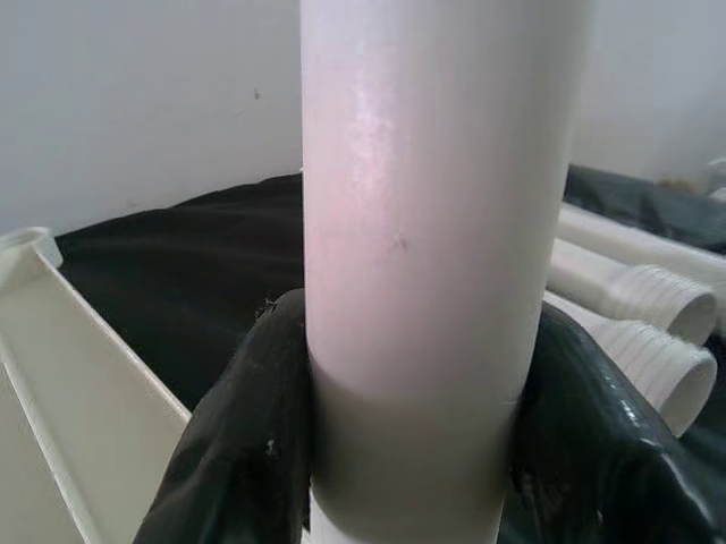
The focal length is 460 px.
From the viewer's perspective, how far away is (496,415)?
0.213ft

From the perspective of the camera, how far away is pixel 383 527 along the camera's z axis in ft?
0.233

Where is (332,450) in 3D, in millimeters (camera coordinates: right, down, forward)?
(-5, 29, 70)

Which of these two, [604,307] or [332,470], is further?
[604,307]

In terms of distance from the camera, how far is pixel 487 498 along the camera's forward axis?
0.072 meters

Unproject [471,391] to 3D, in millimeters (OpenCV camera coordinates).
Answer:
(14, 17, 62)

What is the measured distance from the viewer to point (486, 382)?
0.062m

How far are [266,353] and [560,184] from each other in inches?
1.86

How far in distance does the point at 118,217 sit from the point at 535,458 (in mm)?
582

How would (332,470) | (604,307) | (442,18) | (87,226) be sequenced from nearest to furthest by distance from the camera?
(442,18), (332,470), (604,307), (87,226)

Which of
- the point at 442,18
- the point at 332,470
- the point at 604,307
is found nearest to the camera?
the point at 442,18

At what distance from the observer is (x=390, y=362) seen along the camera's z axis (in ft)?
0.199

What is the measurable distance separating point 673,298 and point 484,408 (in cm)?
28.2

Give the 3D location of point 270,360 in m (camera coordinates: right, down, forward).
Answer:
(-0.014, 0.014, 0.065)

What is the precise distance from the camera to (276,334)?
70mm

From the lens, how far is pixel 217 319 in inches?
14.47

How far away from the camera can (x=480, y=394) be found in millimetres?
62

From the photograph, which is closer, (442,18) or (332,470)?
(442,18)

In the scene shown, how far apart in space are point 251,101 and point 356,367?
0.570 m

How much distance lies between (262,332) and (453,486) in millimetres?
37

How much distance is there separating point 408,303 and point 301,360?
2.0cm

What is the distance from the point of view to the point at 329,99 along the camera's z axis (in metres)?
0.059
